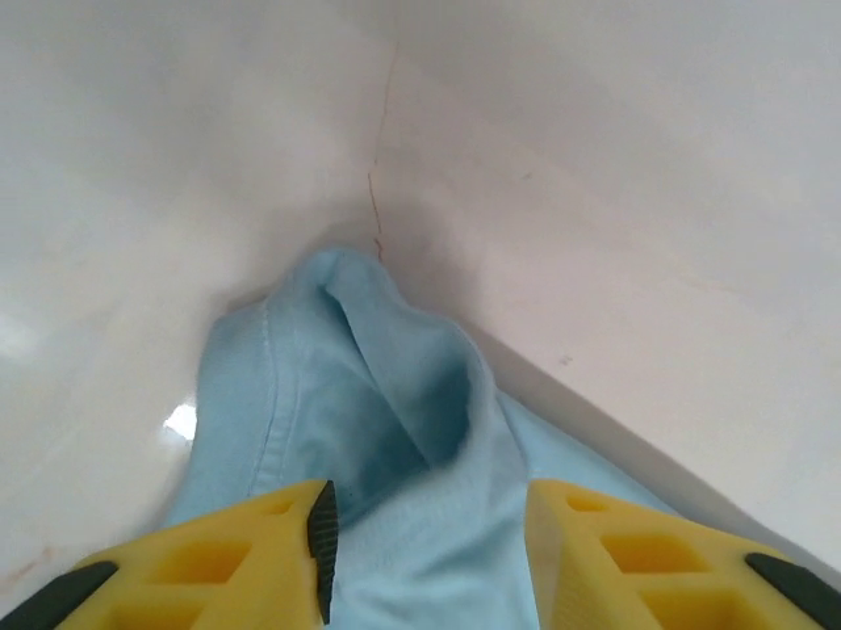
Lining my fingers up with the cloth at pixel (381,381) takes a sideways move of 12 millimetres to the left.
